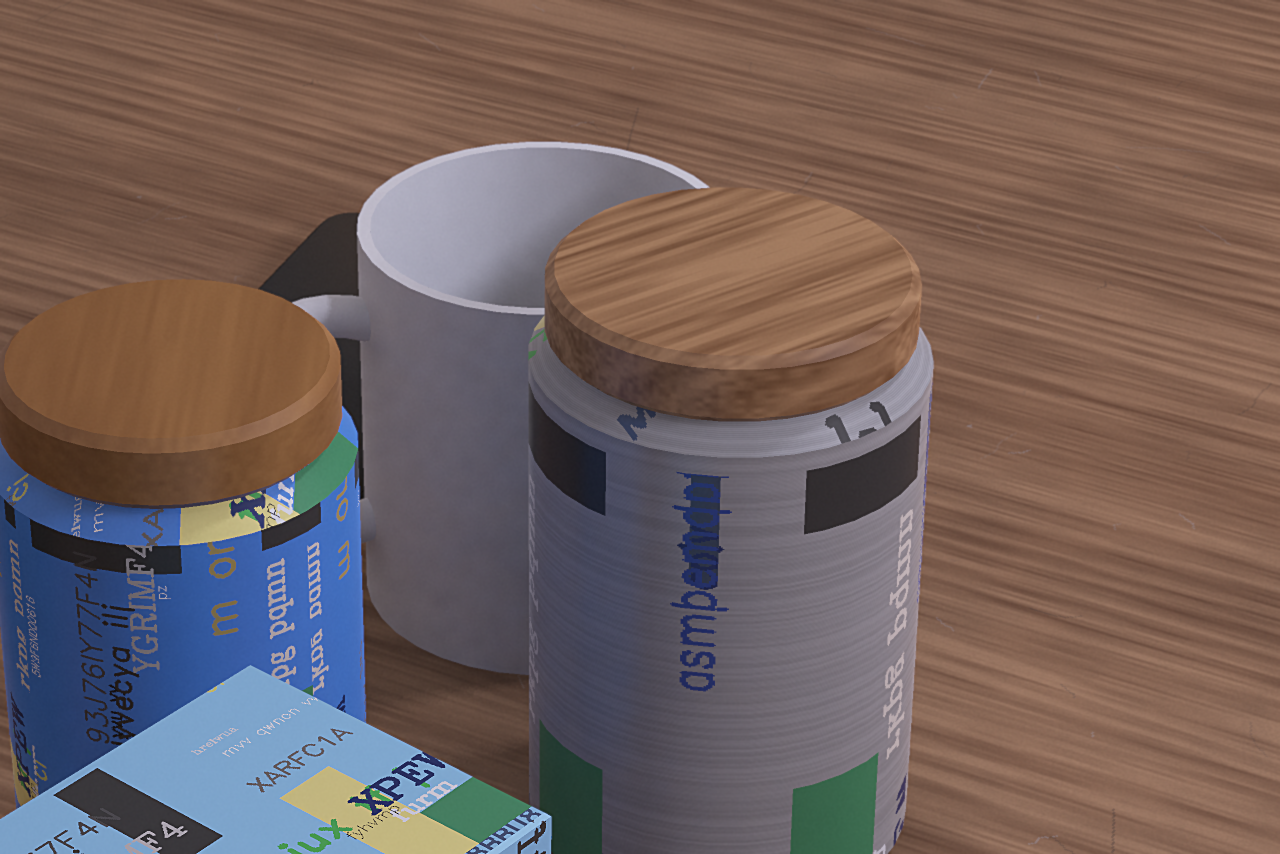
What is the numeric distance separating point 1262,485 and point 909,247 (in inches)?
6.04

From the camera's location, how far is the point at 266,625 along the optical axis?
692 mm

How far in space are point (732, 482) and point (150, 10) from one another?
0.52 meters

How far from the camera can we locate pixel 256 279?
3.412ft

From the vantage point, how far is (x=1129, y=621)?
0.90m

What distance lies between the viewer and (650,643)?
0.75 metres

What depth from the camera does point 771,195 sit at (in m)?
0.78

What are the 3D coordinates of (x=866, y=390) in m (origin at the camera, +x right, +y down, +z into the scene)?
(0.045, -0.007, 0.736)

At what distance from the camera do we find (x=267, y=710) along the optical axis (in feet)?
1.99

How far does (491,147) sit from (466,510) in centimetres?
9.6

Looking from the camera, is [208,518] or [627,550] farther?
[627,550]

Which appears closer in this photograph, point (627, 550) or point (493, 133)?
point (627, 550)

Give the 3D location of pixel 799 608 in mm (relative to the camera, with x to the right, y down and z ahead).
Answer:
(32, 37, 749)

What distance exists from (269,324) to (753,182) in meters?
0.41

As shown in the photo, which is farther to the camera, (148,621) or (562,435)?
(562,435)

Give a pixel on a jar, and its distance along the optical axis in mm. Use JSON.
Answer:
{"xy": [170, 515], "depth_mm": 677}

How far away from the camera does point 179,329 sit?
70.5 centimetres

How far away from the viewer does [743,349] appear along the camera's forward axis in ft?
2.38
